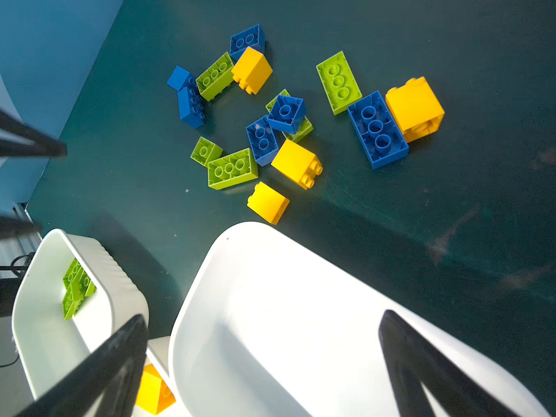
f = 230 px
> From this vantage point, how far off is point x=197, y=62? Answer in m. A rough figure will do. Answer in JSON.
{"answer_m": 0.38}
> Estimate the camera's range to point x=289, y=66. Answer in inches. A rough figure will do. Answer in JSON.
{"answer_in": 12}
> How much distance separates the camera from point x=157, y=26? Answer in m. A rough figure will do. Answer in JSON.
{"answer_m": 0.46}
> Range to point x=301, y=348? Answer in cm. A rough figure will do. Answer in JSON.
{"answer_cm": 24}
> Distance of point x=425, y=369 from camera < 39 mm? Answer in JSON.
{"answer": false}
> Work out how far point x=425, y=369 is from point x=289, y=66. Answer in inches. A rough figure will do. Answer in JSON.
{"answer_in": 13}
